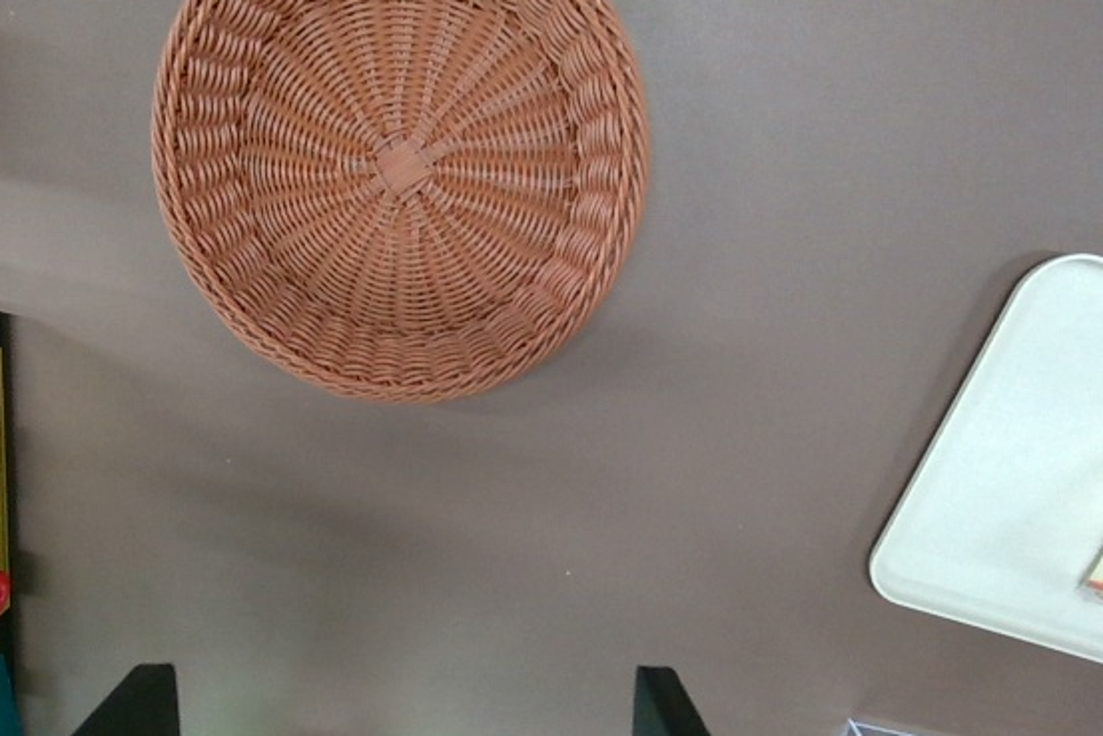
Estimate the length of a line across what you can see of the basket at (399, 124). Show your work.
Actual size ≈ 29.2 cm
Edge pixels: (154, 171), (645, 171)
Apparent size = 645 - 154 = 491 px
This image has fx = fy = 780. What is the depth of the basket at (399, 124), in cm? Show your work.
Depth = focal length × actual size / apparent size = 780 × 29.2 / 491 = 46.4 cm
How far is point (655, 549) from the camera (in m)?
0.589
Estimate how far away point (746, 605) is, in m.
0.598
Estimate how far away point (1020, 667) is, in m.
0.594
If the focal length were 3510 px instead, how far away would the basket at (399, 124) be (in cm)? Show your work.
Depth = focal length × actual size / apparent size = 3510 × 29.2 / 491 = 208.7 cm
